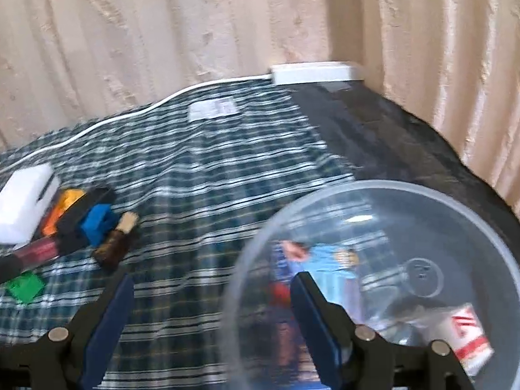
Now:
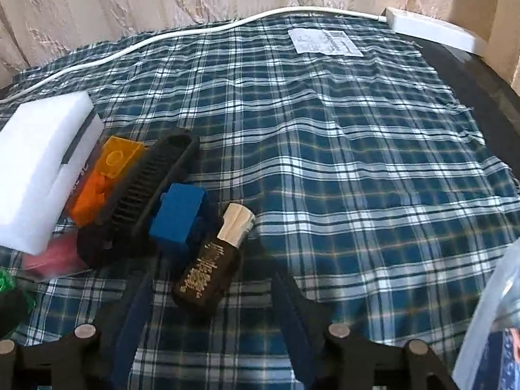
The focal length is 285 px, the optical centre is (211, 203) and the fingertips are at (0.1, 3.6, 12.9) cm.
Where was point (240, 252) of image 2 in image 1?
[129, 236]
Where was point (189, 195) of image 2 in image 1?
[102, 208]
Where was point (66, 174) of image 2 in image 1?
[41, 205]
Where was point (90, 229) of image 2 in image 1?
[53, 234]
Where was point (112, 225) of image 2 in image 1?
[63, 226]
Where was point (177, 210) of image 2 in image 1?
[95, 216]
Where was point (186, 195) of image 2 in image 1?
[100, 209]
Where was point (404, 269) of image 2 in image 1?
[224, 231]
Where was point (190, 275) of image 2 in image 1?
[101, 246]
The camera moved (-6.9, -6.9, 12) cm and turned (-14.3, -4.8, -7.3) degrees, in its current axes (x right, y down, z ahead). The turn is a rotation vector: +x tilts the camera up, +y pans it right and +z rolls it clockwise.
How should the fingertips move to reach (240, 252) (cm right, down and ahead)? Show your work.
Match in image 1: (129, 236)
Lens distortion: small
Without the rotation = (129, 236) rotated by (14.3, 4.8, 7.3) degrees = (155, 156)
Parallax in y = 156 - 252 = -96 px
Pixels from centre = 156 - 203 = -47 px
Depth = (focal length · move down - pixels from centre · move ahead) / parallax = (285 · (-6.9) - (-47) · 12) / (-96) = (-1966.5 - (-564)) / (-96) = -1402.5 / (-96) = 14.6 cm
Right of the camera = (x - centre x) · depth / focal length = (240 - 211) · 14.6 / 285 = 1.5 cm
Down from the camera = (y - centre y) · depth / focal length = (252 - 203) · 14.6 / 285 = 2.5 cm
Offset = (right, down, depth) - fingertips = (1.5, 2.5, 14.6) - (0.1, 3.6, 12.9) = (1.4, -1.1, 1.7) cm
Between the fingers? no
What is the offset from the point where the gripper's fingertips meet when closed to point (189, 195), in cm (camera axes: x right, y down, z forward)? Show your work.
Match in image 1: (102, 208)
Lens distortion: small
Without the rotation = (102, 208) rotated by (14.3, 4.8, 7.3) degrees = (130, 124)
Parallax in y = 124 - 195 = -71 px
Pixels from centre = 124 - 203 = -79 px
Depth = (focal length · move down - pixels from centre · move ahead) / parallax = (285 · (-6.9) - (-79) · 12) / (-71) = (-1966.5 - (-948)) / (-71) = -1018.5 / (-71) = 14.3 cm
Right of the camera = (x - centre x) · depth / focal length = (189 - 211) · 14.3 / 285 = -1.1 cm
Down from the camera = (y - centre y) · depth / focal length = (195 - 203) · 14.3 / 285 = -0.4 cm
Offset = (right, down, depth) - fingertips = (-1.1, -0.4, 14.3) - (0.1, 3.6, 12.9) = (-1.2, -4.0, 1.4) cm
Between the fingers? no
